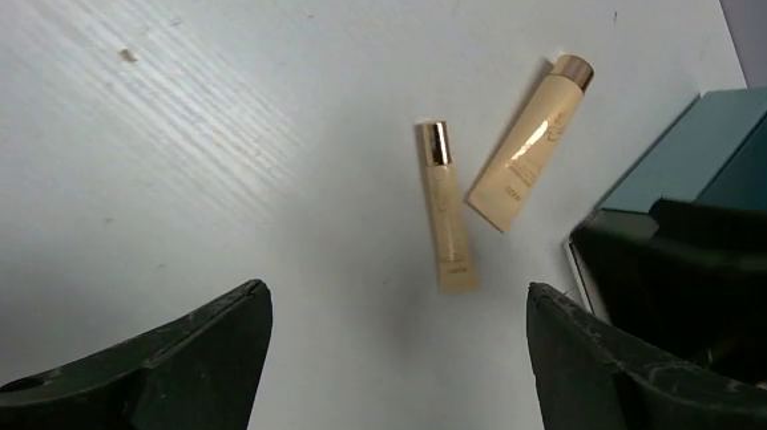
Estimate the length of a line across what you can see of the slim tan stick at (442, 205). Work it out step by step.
True span ≈ 12.4 cm
Edges: (426, 123), (459, 290)
Apparent span = √((459 − 426)² + (290 − 123)²) = 170 px
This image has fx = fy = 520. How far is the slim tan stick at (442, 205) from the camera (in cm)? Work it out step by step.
Distance = focal length × true span ÷ apparent span = 520 × 12.4 ÷ 170 = 37.9 cm
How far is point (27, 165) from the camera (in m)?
0.229
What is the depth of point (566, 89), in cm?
40.0
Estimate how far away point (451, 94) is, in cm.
36.9
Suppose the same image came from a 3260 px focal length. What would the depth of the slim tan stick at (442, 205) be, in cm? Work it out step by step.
Distance = focal length × true span ÷ apparent span = 3260 × 12.4 ÷ 170 = 237.8 cm
